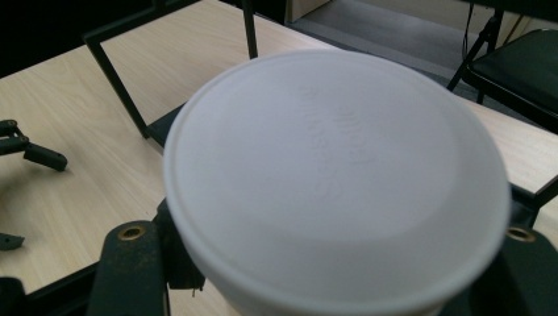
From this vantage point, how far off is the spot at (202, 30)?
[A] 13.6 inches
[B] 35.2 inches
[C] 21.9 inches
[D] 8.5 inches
[C]
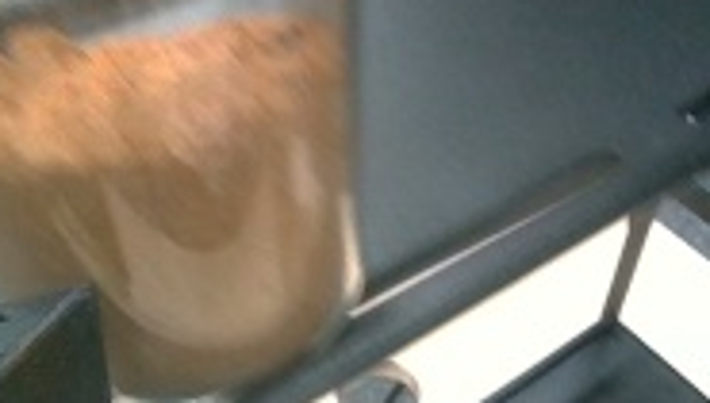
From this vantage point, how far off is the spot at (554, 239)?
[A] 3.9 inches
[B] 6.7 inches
[B]
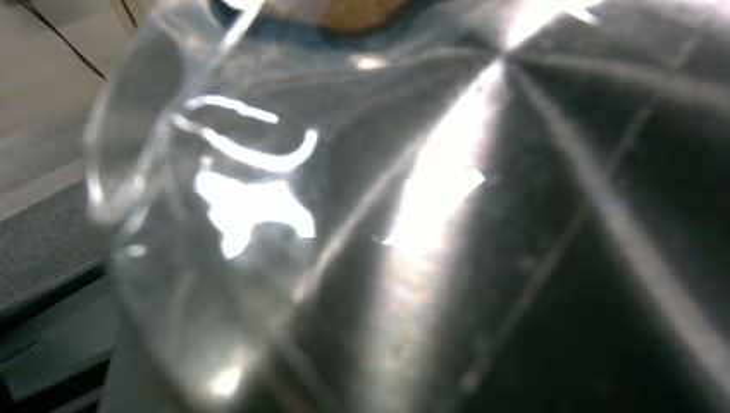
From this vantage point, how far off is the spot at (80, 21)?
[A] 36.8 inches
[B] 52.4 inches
[B]
